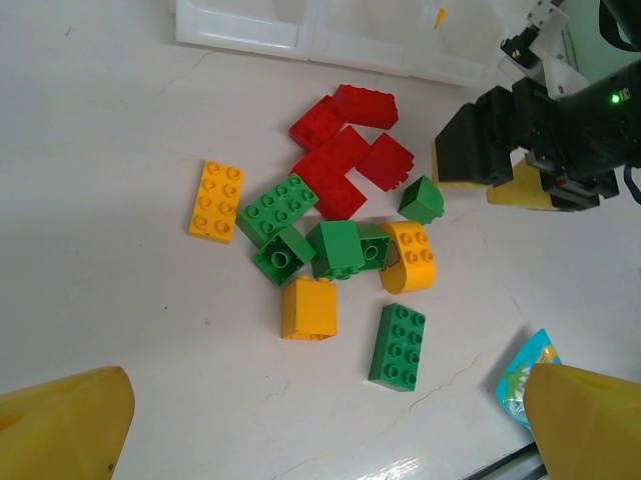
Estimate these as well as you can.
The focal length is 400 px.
Q: I need the length of the green brick seen at (399,339). I need it in centimeters. No need to be exact.
A: The longest side of the green brick seen at (399,339) is approximately 6 cm.
Q: How wide does the hand have to open to take the yellow-orange block seen at (221,182)? I need it in centimeters. No need to be exact.
A: The real-world width of the yellow-orange block seen at (221,182) is close to 3 cm.
Q: Looking at the green brick seen at (399,339), how wide is it? I need it in centimeters. No need to be exact.
A: The breadth of the green brick seen at (399,339) is about 4 cm.
Q: What's the distance from my viewpoint to the green brick seen at (399,339)? I need it in centimeters. No need to be exact.
A: The distance from the camera to the green brick seen at (399,339) is 31 cm.
Q: Tell me the distance from the viewpoint to the yellow brick seen at (411,267). I need it in centimeters. No need to be exact.
A: In camera coordinates, the yellow brick seen at (411,267) has a depth of 32 cm.
